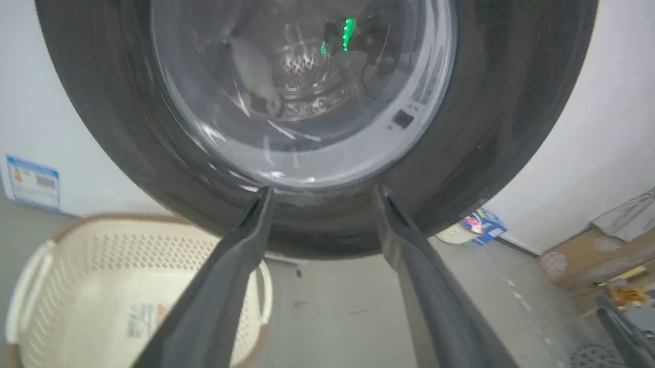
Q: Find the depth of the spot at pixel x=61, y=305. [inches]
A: 11.4 in
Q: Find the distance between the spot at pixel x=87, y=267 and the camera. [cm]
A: 34.5 cm
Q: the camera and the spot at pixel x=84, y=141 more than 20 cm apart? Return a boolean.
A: true
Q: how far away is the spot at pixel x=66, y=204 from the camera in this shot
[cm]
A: 39.8 cm
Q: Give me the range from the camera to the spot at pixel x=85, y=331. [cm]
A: 36.4 cm
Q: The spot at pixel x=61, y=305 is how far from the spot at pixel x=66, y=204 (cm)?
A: 18.9 cm
